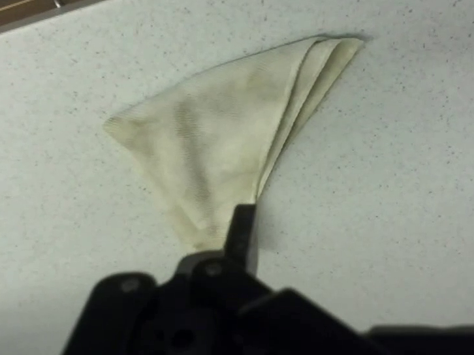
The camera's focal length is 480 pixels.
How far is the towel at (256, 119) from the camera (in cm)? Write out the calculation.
Physical size ≈ 21.8 cm
Edges: (151, 192), (356, 52)
Size in the image = sqrt((356 - 151)^2 + (192 - 52)^2) = 248 px
Depth = focal length * physical size / size in the image = 480 * 21.8 / 248 = 42.2 cm
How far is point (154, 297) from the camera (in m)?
0.107
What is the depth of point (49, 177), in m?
0.429
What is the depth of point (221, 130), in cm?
38.8
